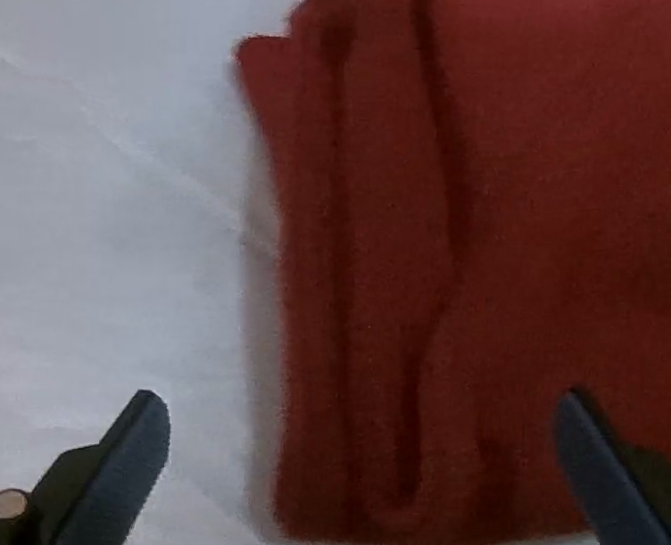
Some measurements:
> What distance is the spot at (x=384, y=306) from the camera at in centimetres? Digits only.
16.4
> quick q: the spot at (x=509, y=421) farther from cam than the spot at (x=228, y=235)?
No.
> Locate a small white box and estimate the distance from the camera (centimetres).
Not found.
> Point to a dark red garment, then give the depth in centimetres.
(x=526, y=225), 16.2 cm
